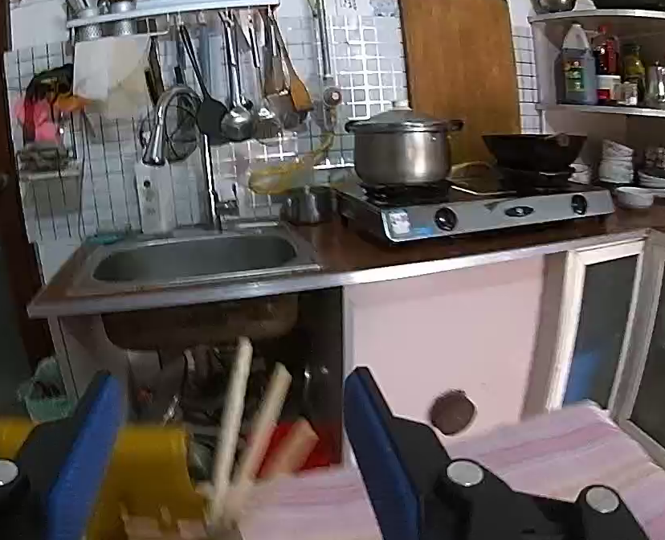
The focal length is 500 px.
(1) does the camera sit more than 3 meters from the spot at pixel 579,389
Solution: No.
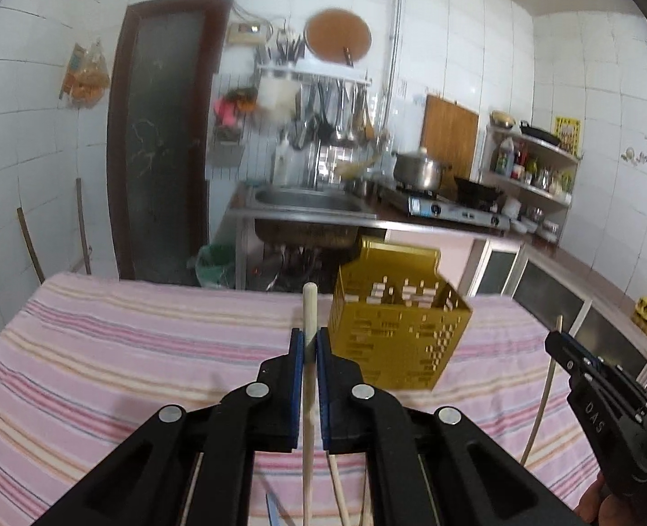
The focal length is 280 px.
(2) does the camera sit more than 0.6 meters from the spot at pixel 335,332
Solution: No.
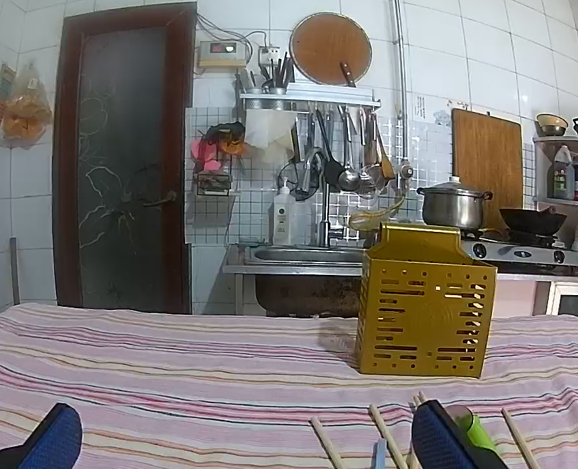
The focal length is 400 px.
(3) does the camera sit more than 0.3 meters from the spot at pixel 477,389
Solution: Yes.
